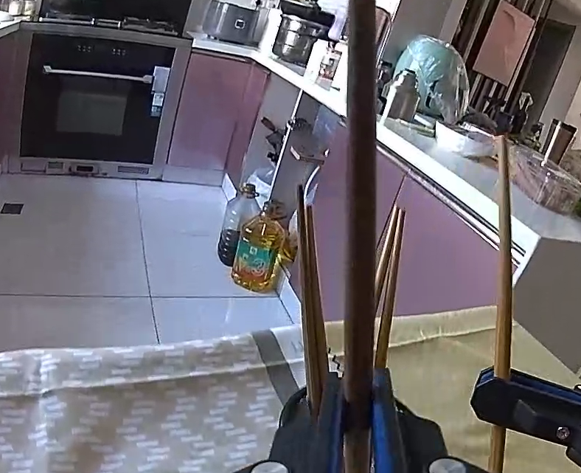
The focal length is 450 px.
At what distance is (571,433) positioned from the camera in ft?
0.428

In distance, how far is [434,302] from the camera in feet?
3.161

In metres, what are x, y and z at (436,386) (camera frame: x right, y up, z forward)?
(0.145, -0.150, 0.422)

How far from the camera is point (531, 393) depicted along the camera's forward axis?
5.88 inches

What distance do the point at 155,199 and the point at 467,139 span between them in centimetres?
161.6

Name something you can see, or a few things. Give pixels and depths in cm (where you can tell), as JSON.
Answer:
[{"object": "wooden chopstick", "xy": [360, 204]}, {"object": "floor", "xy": [185, 251], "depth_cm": 190.0}]

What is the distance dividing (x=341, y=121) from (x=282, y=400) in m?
1.179

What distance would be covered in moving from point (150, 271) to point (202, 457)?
1.499 m

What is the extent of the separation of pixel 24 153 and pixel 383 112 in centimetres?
181.0

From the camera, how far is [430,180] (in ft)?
3.266

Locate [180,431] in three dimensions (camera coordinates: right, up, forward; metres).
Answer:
(-0.085, -0.141, 0.308)

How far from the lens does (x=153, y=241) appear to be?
1.906m

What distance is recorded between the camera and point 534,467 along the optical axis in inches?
13.35

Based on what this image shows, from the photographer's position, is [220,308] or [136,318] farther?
[220,308]

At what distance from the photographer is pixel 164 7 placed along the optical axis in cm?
228.5

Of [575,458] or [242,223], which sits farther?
[242,223]

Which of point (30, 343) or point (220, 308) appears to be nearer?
point (30, 343)

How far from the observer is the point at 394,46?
1.754 m
